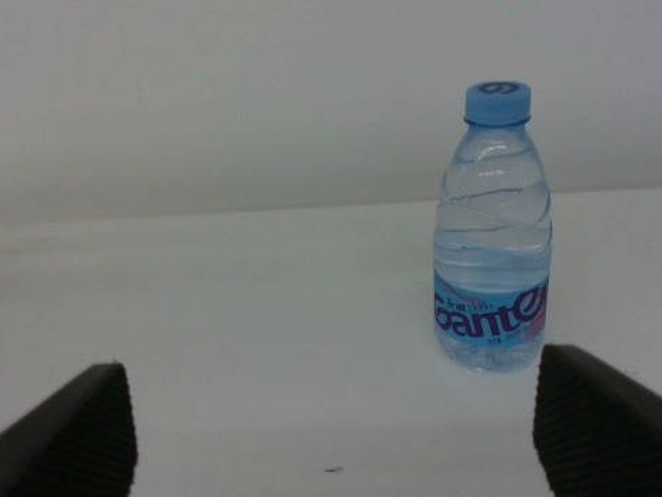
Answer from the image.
When you look at this photo, can you tell me which of the two, point <272, 457> or point <76, 153>, is positioned farther away from the camera that took it?
(a) point <76, 153>
(b) point <272, 457>
(a)
Checking: how far is point <484, 340> from my camera right now?
(a) 1190 millimetres
(b) 184 millimetres
(c) 343 millimetres
(d) 639 millimetres
(c)
I want the one farther from the camera, point <606, 31> or point <566, 289>.
(a) point <566, 289>
(b) point <606, 31>
(b)
What is the distance between the camera and point <556, 412>?
(a) 111 millimetres
(b) 234 millimetres
(c) 340 millimetres
(d) 161 millimetres
(a)
What depth would a depth sensor at the camera report for point <115, 109>?
(a) 905 millimetres
(b) 1327 millimetres
(c) 1947 millimetres
(d) 617 millimetres
(d)
If I drew a straight line from point <606, 31> to point <115, 109>, how long would it be?
(a) 736 millimetres
(b) 473 millimetres
(b)
